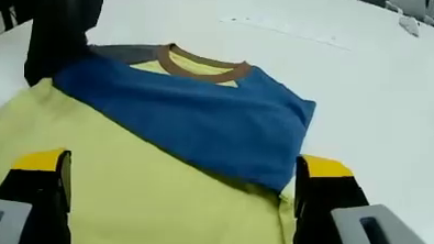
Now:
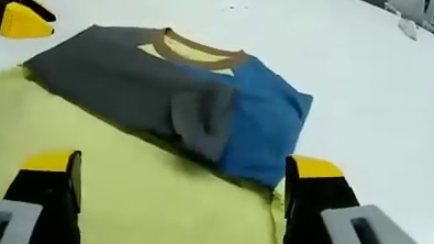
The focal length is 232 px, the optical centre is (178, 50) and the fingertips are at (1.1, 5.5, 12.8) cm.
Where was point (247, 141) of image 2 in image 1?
[254, 147]
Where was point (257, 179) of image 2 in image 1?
[264, 184]
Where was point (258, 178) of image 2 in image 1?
[265, 182]
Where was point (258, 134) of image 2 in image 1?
[264, 141]
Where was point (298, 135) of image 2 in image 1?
[302, 141]
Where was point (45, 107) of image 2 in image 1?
[57, 122]
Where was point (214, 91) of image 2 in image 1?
[220, 102]
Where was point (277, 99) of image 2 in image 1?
[281, 107]
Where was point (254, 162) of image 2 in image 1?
[261, 166]
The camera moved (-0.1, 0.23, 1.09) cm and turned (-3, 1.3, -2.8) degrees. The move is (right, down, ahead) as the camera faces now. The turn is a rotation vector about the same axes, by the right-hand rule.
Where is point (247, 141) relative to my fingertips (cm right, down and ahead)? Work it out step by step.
In image 1: (254, 147)
Lens distortion: too large to triangulate
Depth ~ 18.8 cm
Right of the camera ~ 6.1 cm
Down from the camera ~ 8.0 cm
From the fingertips = (right, down, depth) - fingertips = (6.1, 8.0, 18.8) - (1.1, 5.5, 12.8) = (5.0, 2.5, 6.0) cm
Between the fingers? no
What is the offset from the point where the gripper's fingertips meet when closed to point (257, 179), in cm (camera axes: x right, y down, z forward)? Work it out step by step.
In image 1: (264, 184)
Lens distortion: too large to triangulate
Depth ~ 15.2 cm
Right of the camera ~ 6.1 cm
Down from the camera ~ 10.0 cm
From the fingertips = (right, down, depth) - fingertips = (6.1, 10.0, 15.2) - (1.1, 5.5, 12.8) = (5.0, 4.5, 2.4) cm
Between the fingers? no
